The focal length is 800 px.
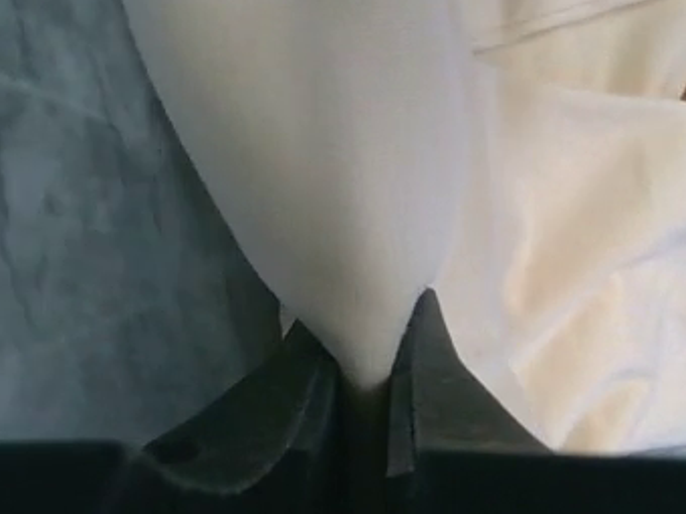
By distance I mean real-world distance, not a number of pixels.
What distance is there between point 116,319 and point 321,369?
80 mm

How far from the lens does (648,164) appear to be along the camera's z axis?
8.22 inches

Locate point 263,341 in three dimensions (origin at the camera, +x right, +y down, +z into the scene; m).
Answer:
(-0.018, 0.020, 0.189)

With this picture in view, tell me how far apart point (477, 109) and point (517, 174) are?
0.022 m

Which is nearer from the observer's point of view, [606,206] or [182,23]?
[182,23]

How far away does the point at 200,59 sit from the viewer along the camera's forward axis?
13.0cm

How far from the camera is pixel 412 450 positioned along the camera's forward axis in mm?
76

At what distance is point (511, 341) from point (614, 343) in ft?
0.130

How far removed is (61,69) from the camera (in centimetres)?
15.0

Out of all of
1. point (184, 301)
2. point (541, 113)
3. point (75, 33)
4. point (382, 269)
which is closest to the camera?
point (382, 269)

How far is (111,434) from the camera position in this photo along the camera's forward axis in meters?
0.177

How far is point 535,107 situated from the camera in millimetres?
198

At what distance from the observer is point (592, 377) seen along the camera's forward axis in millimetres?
225

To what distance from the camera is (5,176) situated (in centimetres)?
15.1

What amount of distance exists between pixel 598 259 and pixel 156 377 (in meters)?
0.117

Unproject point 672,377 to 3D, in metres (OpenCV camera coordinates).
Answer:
(0.111, 0.041, 0.261)

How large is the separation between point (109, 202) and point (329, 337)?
68 millimetres

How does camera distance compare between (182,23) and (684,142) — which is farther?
(684,142)

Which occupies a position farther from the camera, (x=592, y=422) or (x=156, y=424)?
(x=592, y=422)

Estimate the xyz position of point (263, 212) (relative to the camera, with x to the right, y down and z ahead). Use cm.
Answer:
(-1.3, -0.7, 13.0)

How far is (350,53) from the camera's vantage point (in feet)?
0.423

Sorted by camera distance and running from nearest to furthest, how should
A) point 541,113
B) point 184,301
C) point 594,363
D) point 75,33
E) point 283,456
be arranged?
point 283,456
point 75,33
point 184,301
point 541,113
point 594,363

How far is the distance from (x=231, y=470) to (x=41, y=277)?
0.103m
